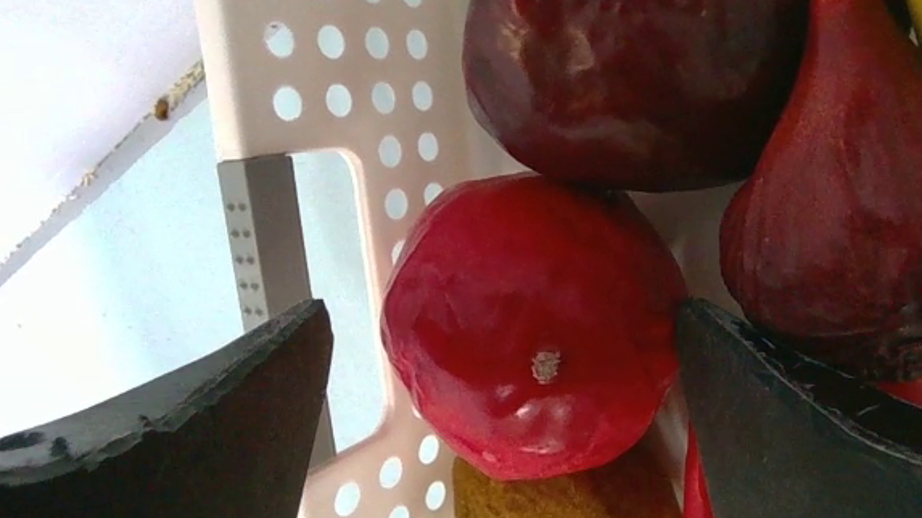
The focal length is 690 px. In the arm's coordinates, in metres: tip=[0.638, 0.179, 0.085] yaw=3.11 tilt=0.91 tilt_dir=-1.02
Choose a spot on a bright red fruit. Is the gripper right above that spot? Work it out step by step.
Bright red fruit: pixel (526, 380)
Going straight down, the gripper lands at: (503, 315)
Offset right in the image ≈ 0.012 m
Offset up in the image ≈ -0.009 m
Image right, in the arm's axes = (cos(yaw), sin(yaw)) = (cos(3.11), sin(3.11)) = (-1.000, 0.032)
Image up, in the arm's axes = (-sin(yaw), cos(yaw)) = (-0.032, -1.000)
Move = offset right × image right + offset up × image up = 0.012 × (-1.000, 0.032) + (-0.009) × (-0.032, -1.000) = (-0.012, 0.009) m
New position = tip + move = (0.638, 0.179) + (-0.012, 0.009) = (0.626, 0.188) m
Length of the move = √((-0.012)² + 0.009²) = 0.015 m
Lined up (within 0.02 m)? 0.015 < 0.02, so yes
